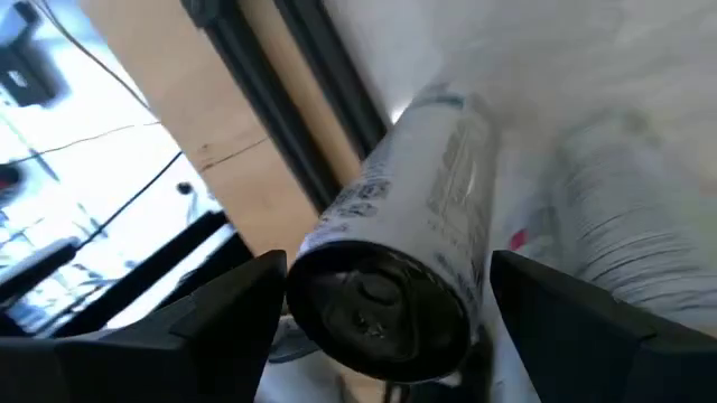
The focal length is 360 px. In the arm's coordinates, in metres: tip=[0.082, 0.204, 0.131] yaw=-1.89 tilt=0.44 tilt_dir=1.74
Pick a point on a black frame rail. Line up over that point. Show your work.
Black frame rail: at (325, 77)
Going straight down, the gripper lands at: (394, 267)
Error right in the image ≈ -0.093 m
Error up in the image ≈ 0.021 m
Image right, in the arm's axes = (cos(yaw), sin(yaw)) = (cos(-1.89), sin(-1.89)) = (-0.314, -0.949)
Image up, in the arm's axes = (-sin(yaw), cos(yaw)) = (0.949, -0.314)
Move = error right × image right + error up × image up = -0.093 × (-0.314, -0.949) + 0.021 × (0.949, -0.314) = (0.049, 0.082) m
New position = tip + move = (0.082, 0.204) + (0.049, 0.082) = (0.131, 0.286) m
Distance to move = √(0.049² + 0.082²) = 0.096 m
Lined up already (within 0.02 m)? 0.096 ≥ 0.02, so no
